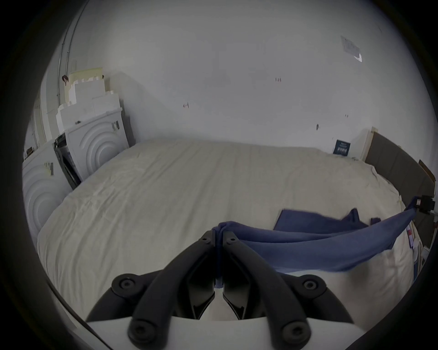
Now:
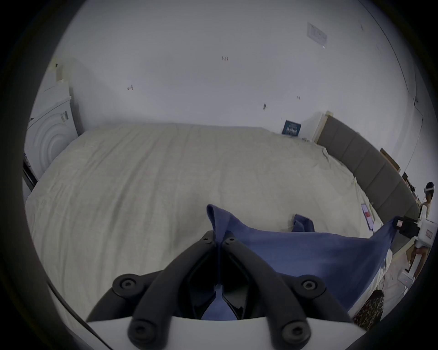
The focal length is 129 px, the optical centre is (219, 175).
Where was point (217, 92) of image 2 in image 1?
[273, 112]
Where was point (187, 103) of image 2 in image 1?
[244, 122]
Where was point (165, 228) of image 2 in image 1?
hidden
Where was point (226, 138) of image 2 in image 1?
[287, 159]
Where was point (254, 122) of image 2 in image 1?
[307, 142]
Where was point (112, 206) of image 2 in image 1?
[180, 221]
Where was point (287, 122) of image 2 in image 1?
[337, 141]
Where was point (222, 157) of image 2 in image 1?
[289, 178]
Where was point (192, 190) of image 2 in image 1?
[267, 211]
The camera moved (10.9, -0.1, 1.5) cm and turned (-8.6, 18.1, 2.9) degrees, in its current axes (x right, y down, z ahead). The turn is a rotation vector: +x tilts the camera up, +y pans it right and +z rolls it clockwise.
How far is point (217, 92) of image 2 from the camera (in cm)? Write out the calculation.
Same point in image 1: (273, 112)
Lens distortion: too large to triangulate
Estimated depth ≈ 74.7 cm
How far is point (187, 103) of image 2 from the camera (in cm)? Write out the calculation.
Same point in image 1: (244, 122)
Lens distortion: too large to triangulate
Estimated depth ≈ 77.5 cm
